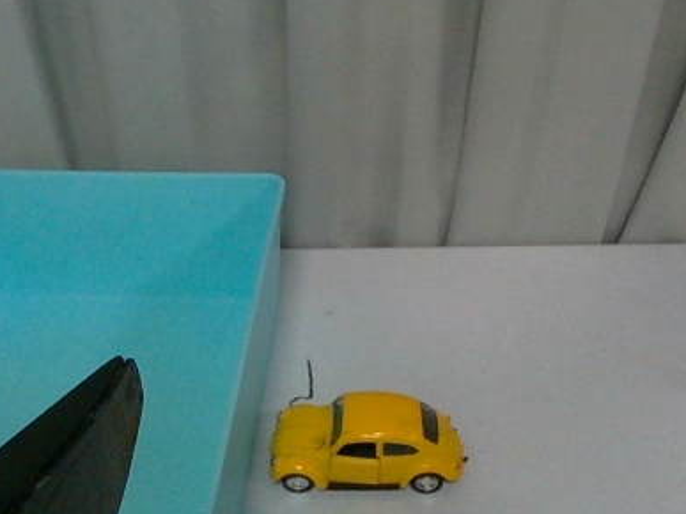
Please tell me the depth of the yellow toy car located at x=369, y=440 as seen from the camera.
Estimated at 14.6 in.
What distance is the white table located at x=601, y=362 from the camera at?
Somewhere near 18.6 in.
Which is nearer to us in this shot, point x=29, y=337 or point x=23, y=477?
point x=23, y=477
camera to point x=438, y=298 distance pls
Maybe 20.6 in.
